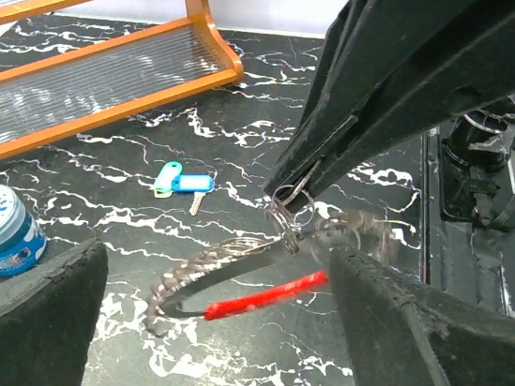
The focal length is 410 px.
* **finger-to-small metal key gap:** 306 mm
